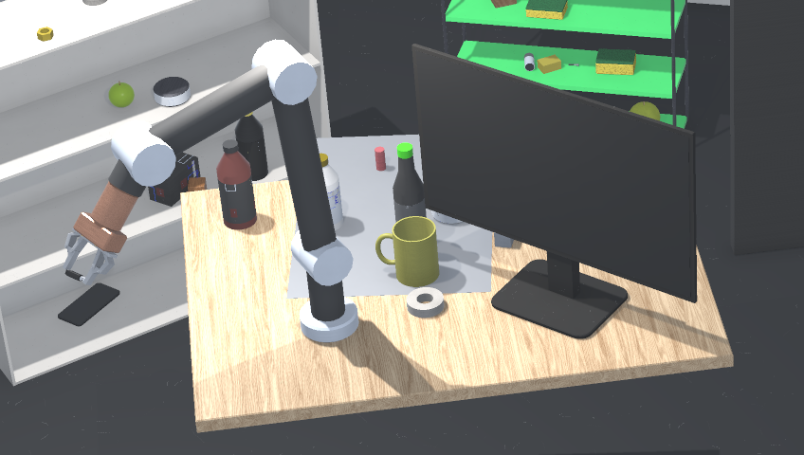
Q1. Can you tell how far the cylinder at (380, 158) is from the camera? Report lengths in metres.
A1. Around 5.46 meters

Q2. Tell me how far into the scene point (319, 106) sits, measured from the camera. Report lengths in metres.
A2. Around 6.53 meters

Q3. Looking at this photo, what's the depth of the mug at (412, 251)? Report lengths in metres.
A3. Around 5.10 meters

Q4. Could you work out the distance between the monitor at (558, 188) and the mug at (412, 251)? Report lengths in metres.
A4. Around 0.34 meters

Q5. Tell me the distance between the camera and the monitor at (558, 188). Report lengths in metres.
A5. Around 4.92 meters

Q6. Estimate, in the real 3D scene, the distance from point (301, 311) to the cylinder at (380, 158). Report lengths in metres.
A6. Around 0.52 meters

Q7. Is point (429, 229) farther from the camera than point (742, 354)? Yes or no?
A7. No

